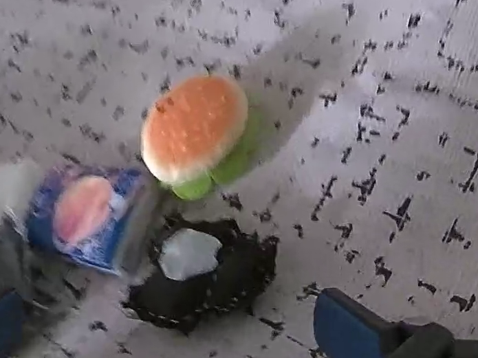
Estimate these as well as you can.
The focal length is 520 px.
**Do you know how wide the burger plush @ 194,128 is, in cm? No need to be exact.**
Somewhere near 6 centimeters.

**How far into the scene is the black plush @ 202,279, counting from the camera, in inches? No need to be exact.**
The camera is 8 inches from the black plush @ 202,279.

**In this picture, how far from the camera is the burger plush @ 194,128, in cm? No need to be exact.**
Estimated at 23 centimeters.

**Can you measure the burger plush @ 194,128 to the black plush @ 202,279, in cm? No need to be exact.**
Roughly 7 centimeters in a straight line.

